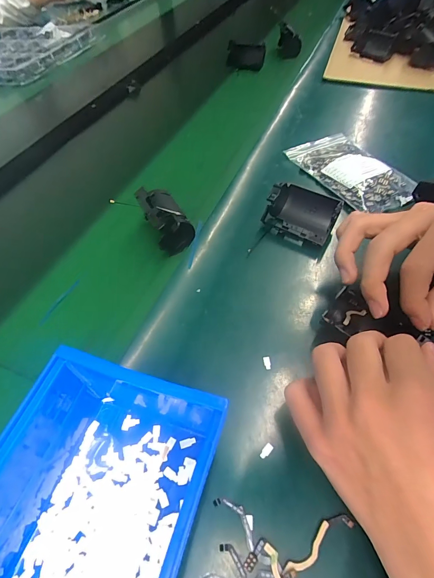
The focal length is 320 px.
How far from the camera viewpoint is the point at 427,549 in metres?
0.143

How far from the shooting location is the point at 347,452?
0.552 ft

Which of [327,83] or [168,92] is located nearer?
[327,83]

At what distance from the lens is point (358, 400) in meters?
0.166

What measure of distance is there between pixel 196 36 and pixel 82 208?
587mm

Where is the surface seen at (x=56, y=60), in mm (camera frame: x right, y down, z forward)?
(-353, -503, 697)

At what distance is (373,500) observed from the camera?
16.0 cm

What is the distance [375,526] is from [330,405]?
0.059 m

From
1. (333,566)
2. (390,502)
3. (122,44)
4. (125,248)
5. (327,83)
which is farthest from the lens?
(122,44)

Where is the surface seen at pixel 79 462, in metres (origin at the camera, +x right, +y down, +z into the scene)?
(-0.092, 0.116, 0.213)

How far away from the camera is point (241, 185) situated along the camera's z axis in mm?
334

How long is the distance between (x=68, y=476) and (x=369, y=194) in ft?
1.270

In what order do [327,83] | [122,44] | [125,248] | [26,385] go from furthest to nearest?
[122,44] → [327,83] → [125,248] → [26,385]

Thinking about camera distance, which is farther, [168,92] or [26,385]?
[168,92]

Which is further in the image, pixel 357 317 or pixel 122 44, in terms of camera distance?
pixel 122 44

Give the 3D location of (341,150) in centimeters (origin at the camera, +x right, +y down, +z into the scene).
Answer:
(16.7, -18.7, 42.5)

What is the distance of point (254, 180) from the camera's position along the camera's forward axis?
0.380 metres

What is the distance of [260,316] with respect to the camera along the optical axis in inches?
11.64

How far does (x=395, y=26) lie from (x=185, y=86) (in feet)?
1.430

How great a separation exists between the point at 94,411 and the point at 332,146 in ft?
1.401

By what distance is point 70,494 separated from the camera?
0.665 feet

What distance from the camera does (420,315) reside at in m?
0.221

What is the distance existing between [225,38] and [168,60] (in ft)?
0.960
